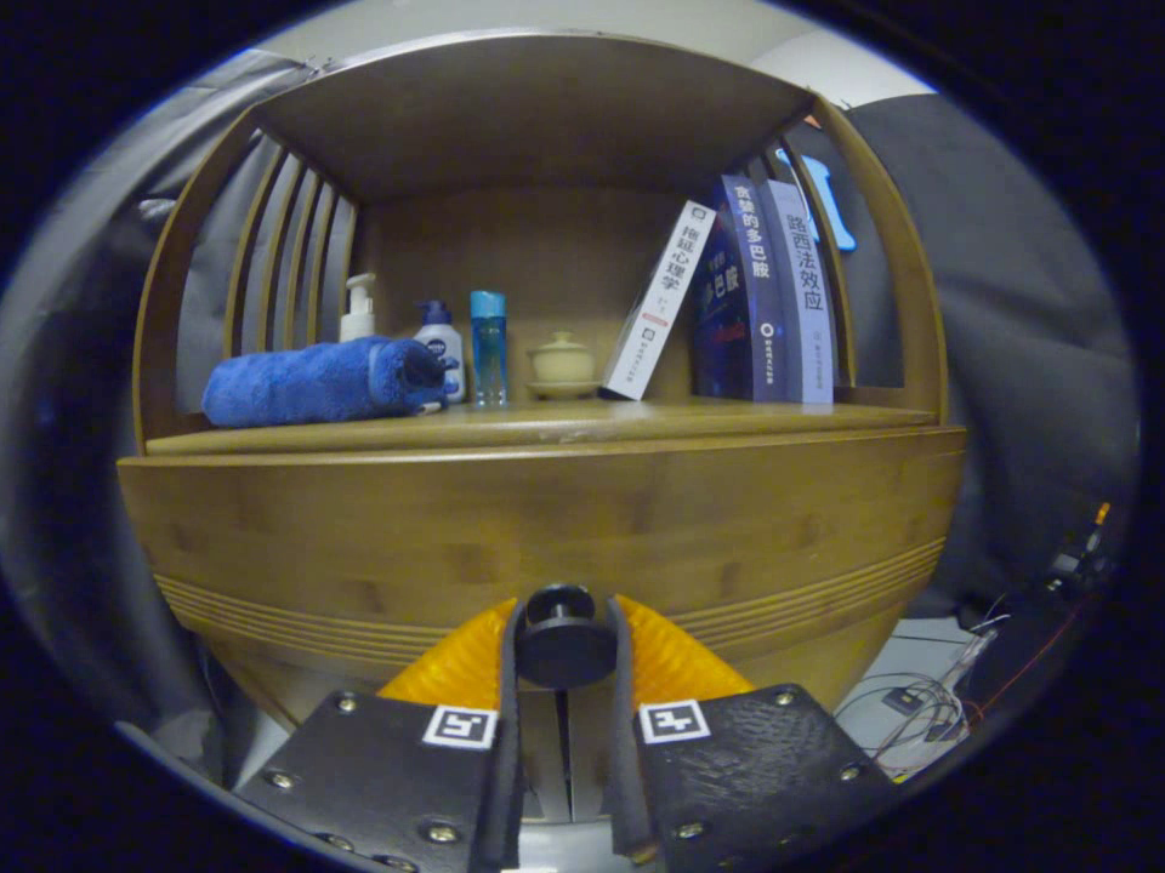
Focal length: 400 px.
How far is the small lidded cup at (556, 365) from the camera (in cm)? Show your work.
True size ≈ 6.7 cm
Edge pixels: (530, 365), (595, 365)
Size in pixels = 595 − 530 = 65 px
Distance from the camera = focal length × true size / size in pixels = 400 × 6.7 / 65 = 41.2 cm
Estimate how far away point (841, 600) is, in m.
0.164
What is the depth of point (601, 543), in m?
0.149
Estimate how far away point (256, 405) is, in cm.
19.5
